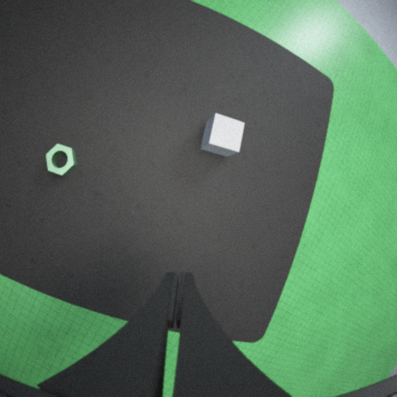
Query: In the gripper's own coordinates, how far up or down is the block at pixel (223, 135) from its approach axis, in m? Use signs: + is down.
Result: -0.047
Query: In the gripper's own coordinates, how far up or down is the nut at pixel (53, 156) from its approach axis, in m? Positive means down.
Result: -0.037
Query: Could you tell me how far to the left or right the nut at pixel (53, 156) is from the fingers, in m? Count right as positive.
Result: -0.127
